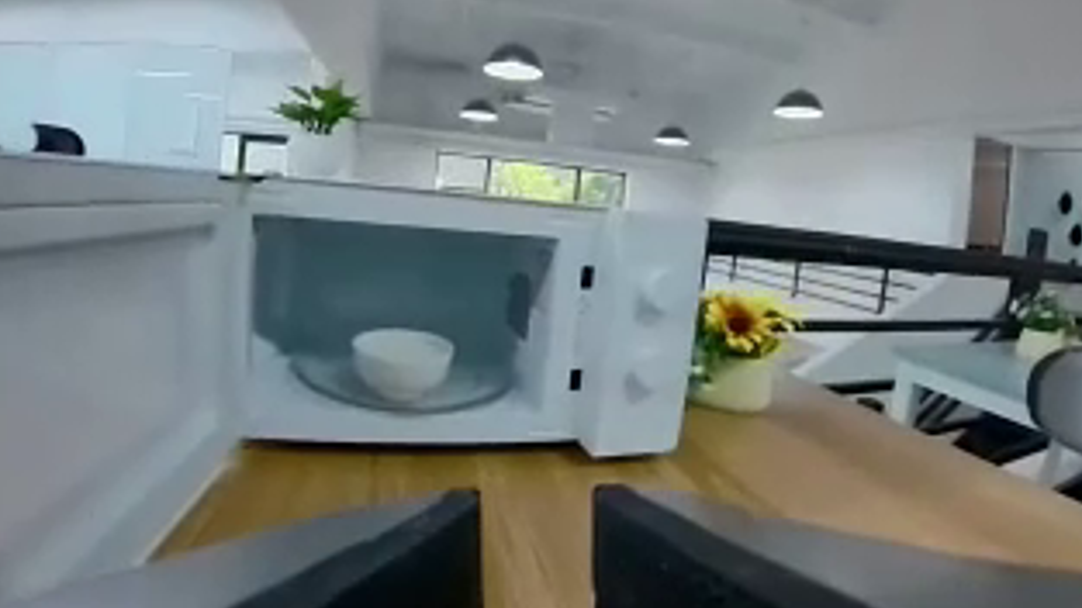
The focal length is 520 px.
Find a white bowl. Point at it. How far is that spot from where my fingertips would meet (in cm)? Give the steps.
Where the fingertips would meet: at (570, 483), depth ≈ 11.0 cm
White bowl: at (406, 361), depth ≈ 47.8 cm
Ahead = object depth − fingertip depth = 47.8 − 11.0 = 36.8 cm
Right of the fingertips ≈ -12.9 cm
Down from the fingertips ≈ 5.8 cm
Distance = √(ahead² + right² + down²) = √(36.8² + (-12.9)² + 5.8²) = 39.4 cm
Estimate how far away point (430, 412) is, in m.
0.479
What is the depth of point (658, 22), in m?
5.125
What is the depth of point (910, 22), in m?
4.387
